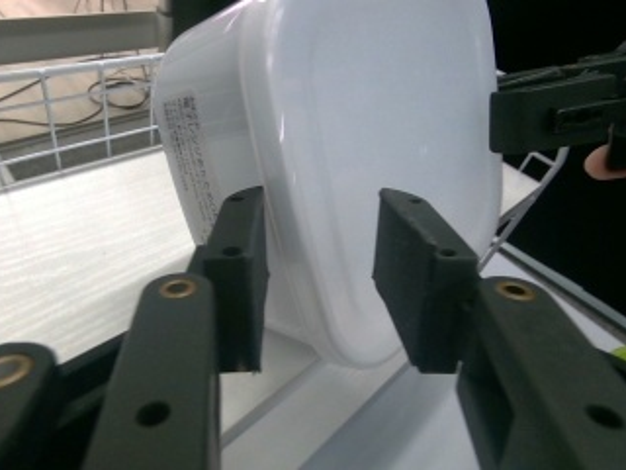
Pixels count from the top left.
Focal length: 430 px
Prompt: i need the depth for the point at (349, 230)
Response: 0.162 m.

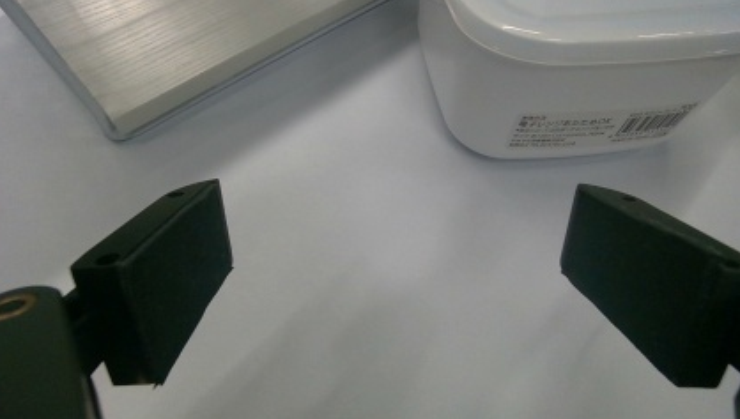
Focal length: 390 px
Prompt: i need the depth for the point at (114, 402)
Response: 0.114 m.

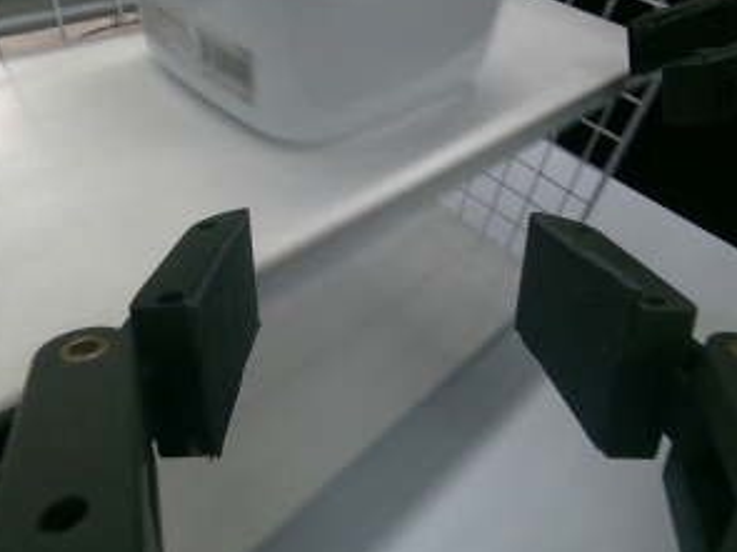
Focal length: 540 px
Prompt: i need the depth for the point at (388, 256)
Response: 0.424 m.

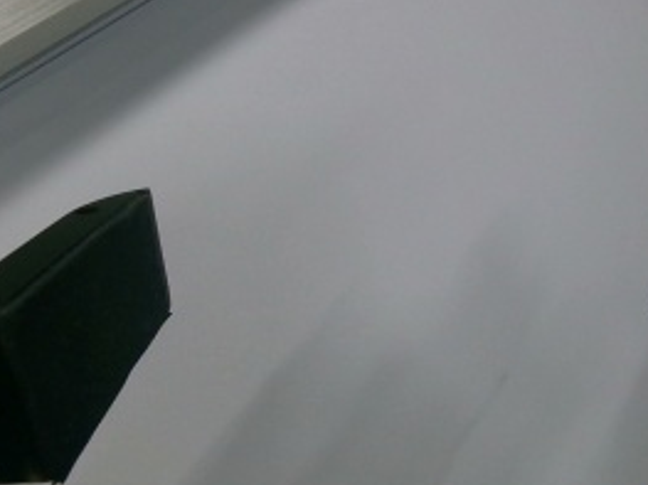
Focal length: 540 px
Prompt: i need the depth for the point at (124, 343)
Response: 0.087 m.

